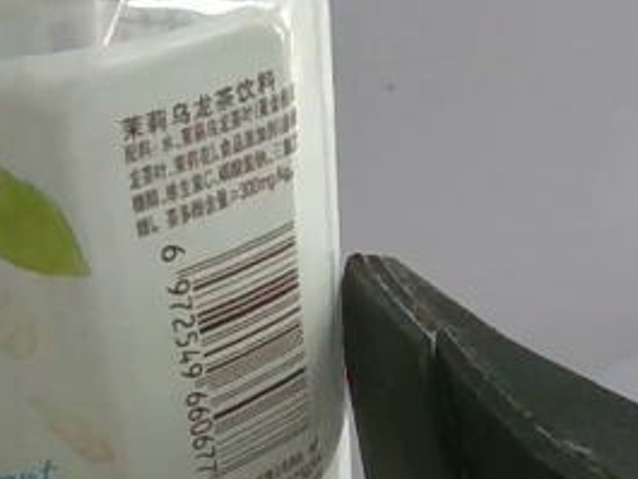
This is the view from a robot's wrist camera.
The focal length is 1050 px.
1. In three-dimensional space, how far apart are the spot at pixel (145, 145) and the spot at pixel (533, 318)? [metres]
about 0.806 m
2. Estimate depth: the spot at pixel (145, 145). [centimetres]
about 9.6 cm
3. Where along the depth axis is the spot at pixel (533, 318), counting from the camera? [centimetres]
about 87.7 cm
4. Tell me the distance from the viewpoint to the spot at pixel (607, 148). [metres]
about 0.713 m
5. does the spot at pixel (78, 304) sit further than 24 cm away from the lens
nope
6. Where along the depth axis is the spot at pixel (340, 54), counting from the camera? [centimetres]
about 53.2 cm
